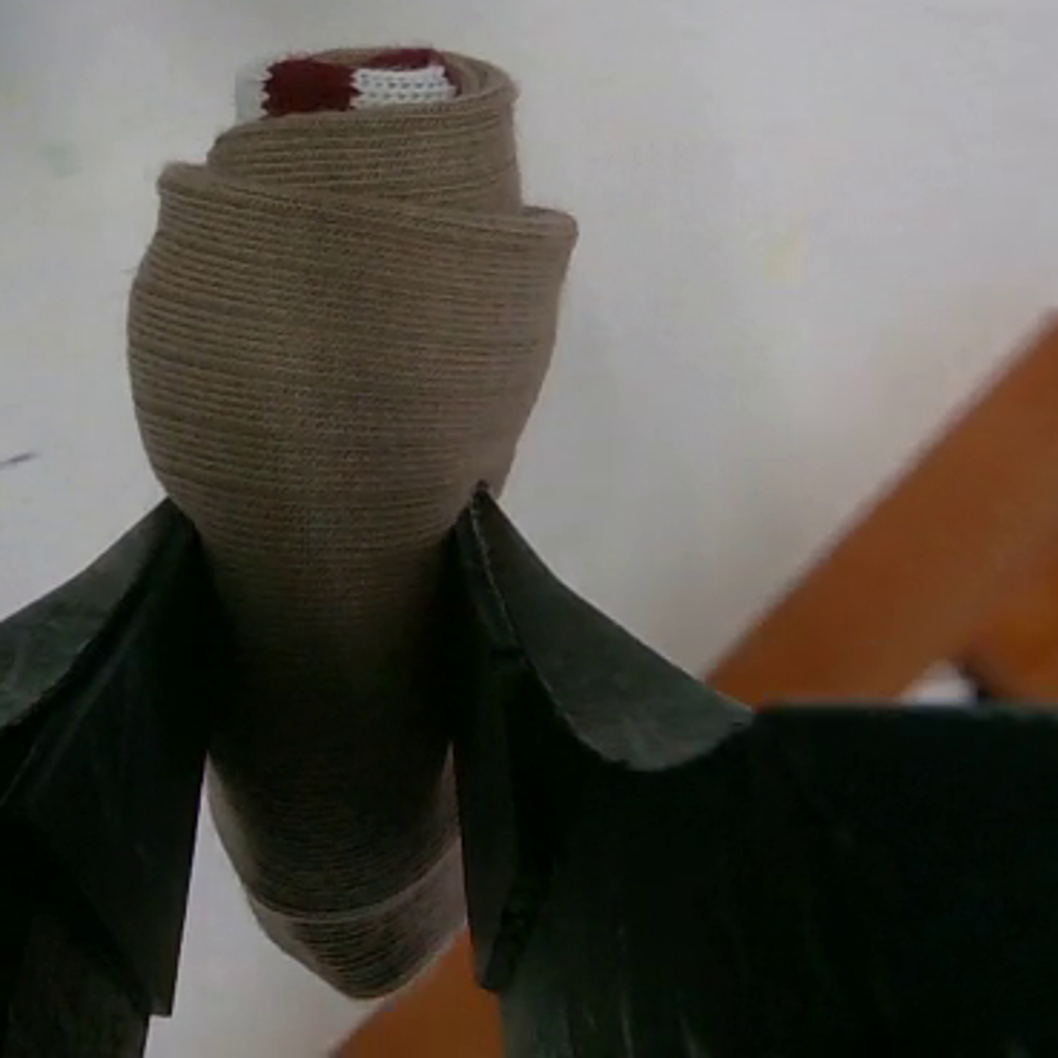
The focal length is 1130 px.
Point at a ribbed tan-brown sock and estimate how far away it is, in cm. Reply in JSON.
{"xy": [345, 291], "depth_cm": 10.7}
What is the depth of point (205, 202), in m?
0.110
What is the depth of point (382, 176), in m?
0.107
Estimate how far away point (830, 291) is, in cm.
29.2
